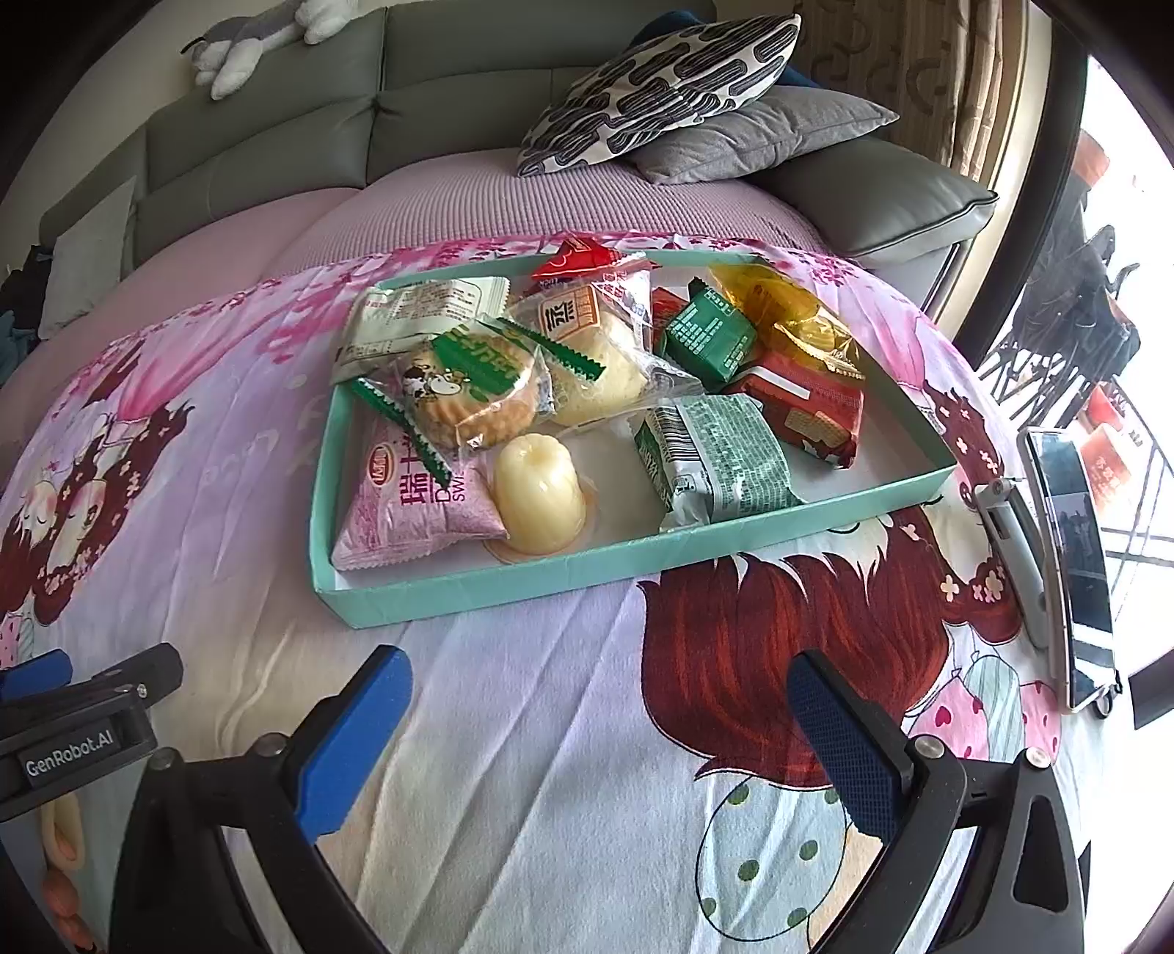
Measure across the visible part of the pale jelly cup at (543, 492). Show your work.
Actual span ≈ 3.0 cm
Edge pixels: (496, 509), (579, 480)
Span in pixels = sqrt((579 - 496)^2 + (509 - 480)^2) = 88 px
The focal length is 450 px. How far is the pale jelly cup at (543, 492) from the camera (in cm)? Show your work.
Distance = focal length * actual span / span in pixels = 450 * 3.0 / 88 = 15.3 cm
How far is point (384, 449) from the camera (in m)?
0.150
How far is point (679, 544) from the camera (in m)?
0.150
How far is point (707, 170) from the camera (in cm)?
43.8
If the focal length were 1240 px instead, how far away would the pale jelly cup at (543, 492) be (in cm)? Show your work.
Distance = focal length * actual span / span in pixels = 1240 * 3.0 / 88 = 42.3 cm
